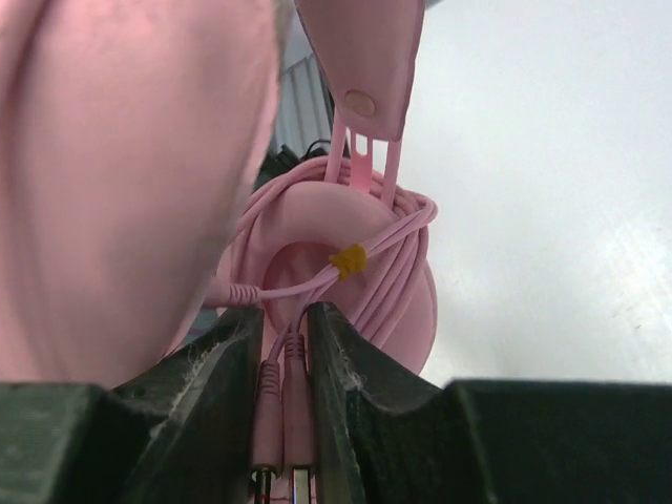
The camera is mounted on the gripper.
**Question:** Which would be the incorrect pick if the instruction was 'take the one on the left in this view', the padded pink headphones near (67, 93) or the ear cup near (321, 217)?
**Answer:** the ear cup

**Question:** For someone standing opposite the camera and facing it, is the padded pink headphones near (67, 93) to their left or right of the ear cup near (321, 217)?
**Answer:** right

**Question:** Does the ear cup near (321, 217) fail to be nearer the lens than the padded pink headphones near (67, 93)?
**Answer:** yes

**Question:** With view-space z negative in front of the camera, would the padded pink headphones near (67, 93) or the ear cup near (321, 217) have a z of greater magnitude? Answer the ear cup near (321, 217) or the padded pink headphones near (67, 93).
**Answer:** the ear cup

**Question:** If each object's y is its pixel distance from the top edge of the image, which is farther from zero, the padded pink headphones near (67, 93) or the ear cup near (321, 217)?
**Answer:** the ear cup

